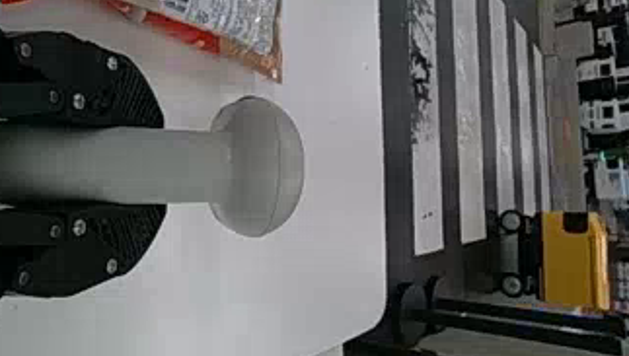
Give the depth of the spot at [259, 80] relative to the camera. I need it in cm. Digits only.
38.0
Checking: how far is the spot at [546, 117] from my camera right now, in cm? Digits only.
556.4
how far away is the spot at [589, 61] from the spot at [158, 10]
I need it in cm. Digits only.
912.0
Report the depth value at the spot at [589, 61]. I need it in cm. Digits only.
762.5
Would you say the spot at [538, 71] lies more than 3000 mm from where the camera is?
yes
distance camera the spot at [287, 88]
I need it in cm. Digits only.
41.0
